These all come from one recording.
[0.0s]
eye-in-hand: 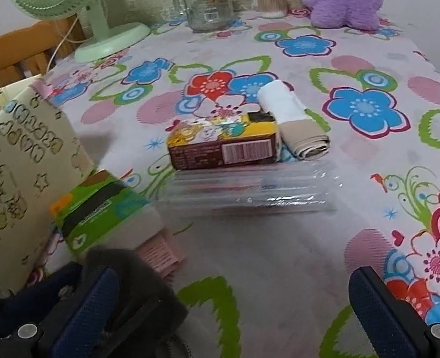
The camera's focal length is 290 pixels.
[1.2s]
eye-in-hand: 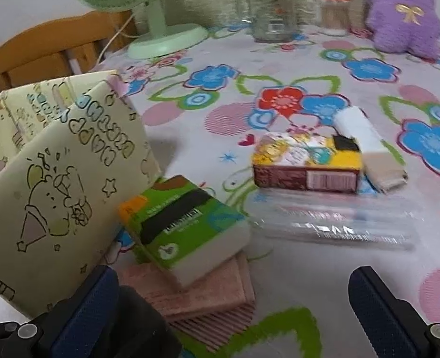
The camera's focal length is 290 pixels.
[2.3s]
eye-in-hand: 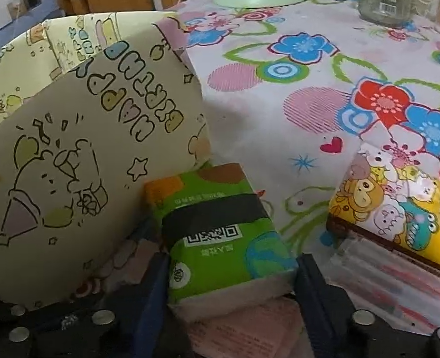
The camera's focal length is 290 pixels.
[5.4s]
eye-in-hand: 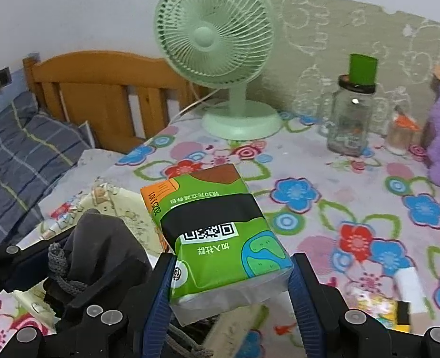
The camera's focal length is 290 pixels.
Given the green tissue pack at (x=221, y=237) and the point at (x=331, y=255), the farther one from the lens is the point at (x=331, y=255).
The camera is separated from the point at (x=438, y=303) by 25 cm.
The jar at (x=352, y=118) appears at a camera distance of 47 cm.
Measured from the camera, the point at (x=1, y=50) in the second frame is 83 cm away.
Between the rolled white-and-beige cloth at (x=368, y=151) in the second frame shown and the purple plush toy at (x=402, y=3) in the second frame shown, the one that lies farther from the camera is the purple plush toy.
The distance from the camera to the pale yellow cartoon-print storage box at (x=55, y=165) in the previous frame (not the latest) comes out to 10 cm.
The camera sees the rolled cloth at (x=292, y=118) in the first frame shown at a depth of 22 cm.
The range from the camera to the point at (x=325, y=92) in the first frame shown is 27 cm.
